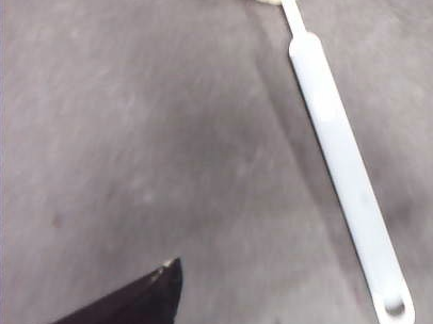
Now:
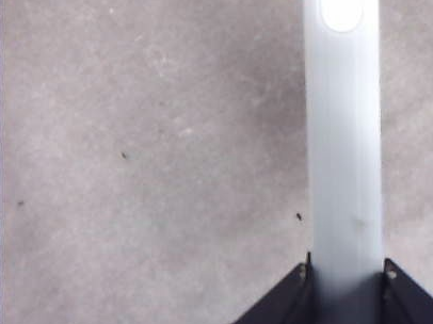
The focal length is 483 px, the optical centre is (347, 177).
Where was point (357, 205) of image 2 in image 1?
moved
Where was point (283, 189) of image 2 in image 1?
[261, 289]
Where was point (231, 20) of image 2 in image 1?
[220, 68]
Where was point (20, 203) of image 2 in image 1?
out of view
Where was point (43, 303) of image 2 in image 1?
out of view
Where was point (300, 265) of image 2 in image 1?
on the gripper
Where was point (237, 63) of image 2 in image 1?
[220, 120]
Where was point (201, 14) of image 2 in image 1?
[182, 55]
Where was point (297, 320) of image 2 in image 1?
on the gripper
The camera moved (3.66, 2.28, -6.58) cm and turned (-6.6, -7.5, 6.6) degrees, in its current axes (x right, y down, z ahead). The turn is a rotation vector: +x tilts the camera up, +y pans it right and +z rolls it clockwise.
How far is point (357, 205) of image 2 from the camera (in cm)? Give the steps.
In image 1: it moved, so can't triangulate
Estimated depth: about 11.4 cm
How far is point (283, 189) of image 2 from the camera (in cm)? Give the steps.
In image 1: (261, 289)
Lens distortion: small
With the camera's turn undone = (261, 289) rotated by (6.6, 7.5, -6.6) degrees = (336, 236)
Shift in x = 336 - 283 = 53 px
Pixels from centre = 336 - 347 = -11 px
Depth = (focal length * move right - pixels from centre * move ahead) / shift = (483 * 3.66 - (-11) * (-6.58)) / 53 = (1767.78 - 72.38) / 53 = 1695.4 / 53 = 32.0 cm
